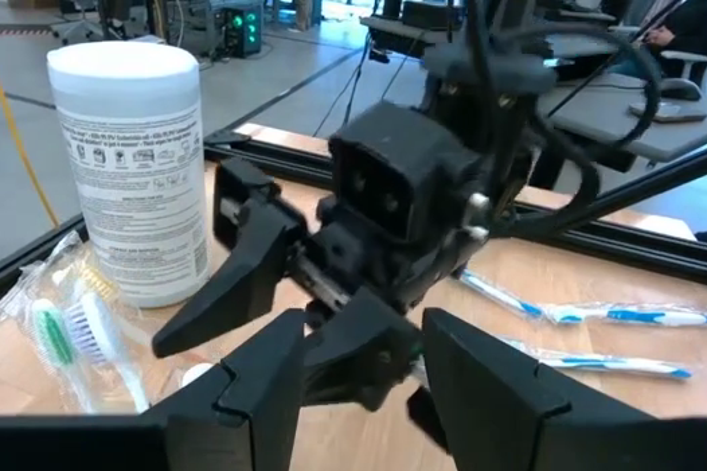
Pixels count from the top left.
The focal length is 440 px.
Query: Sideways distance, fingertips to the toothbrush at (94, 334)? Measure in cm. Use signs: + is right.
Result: -9.9
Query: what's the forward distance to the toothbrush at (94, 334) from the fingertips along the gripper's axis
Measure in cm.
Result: 5.1
